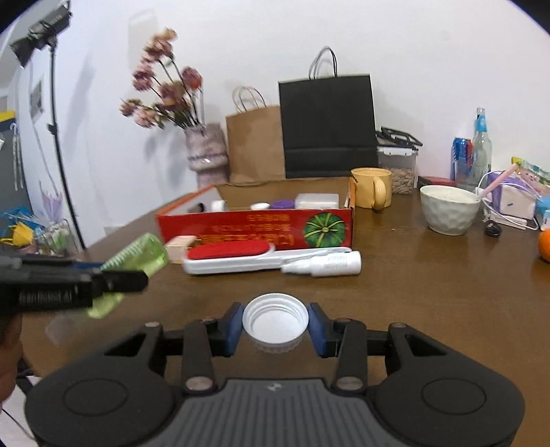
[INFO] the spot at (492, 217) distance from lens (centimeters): 39.6
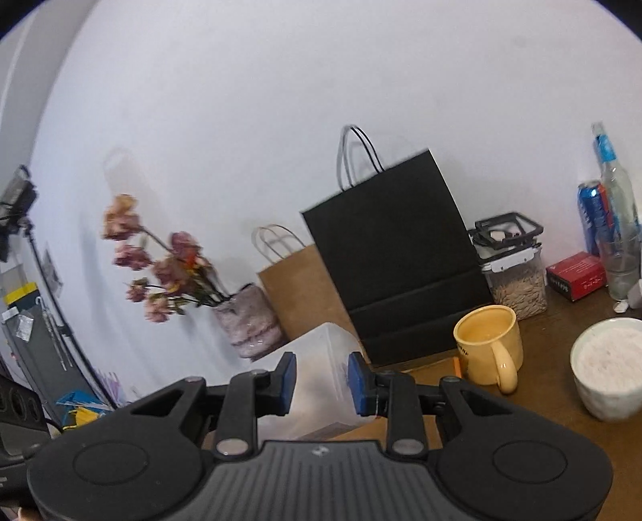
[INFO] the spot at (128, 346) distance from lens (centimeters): 125.5
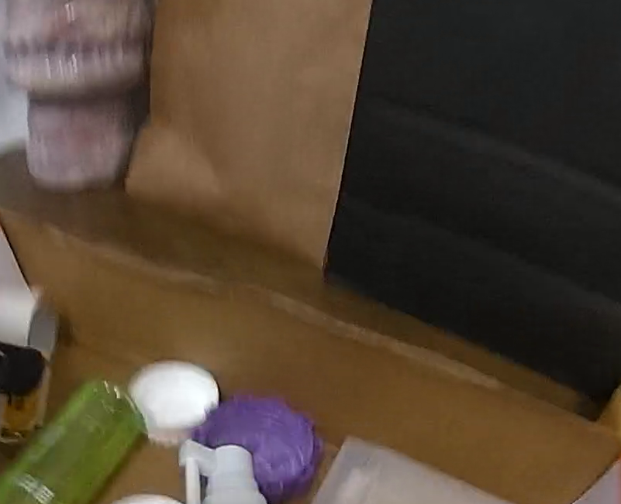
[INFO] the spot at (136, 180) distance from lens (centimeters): 48.7
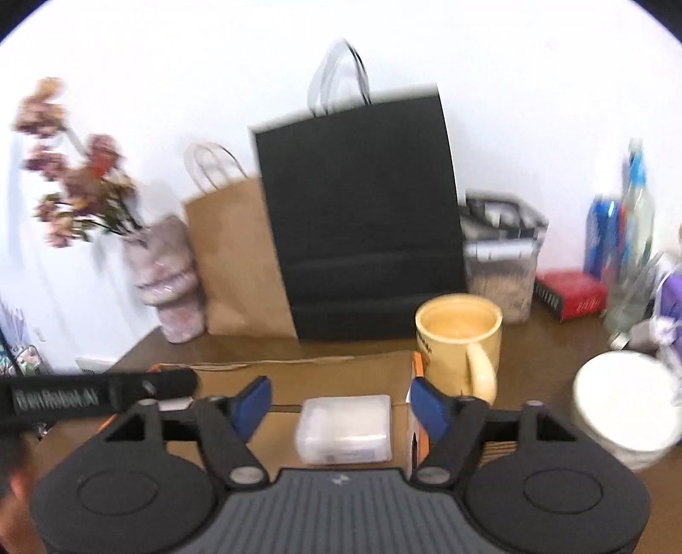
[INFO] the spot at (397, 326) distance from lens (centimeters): 43.7
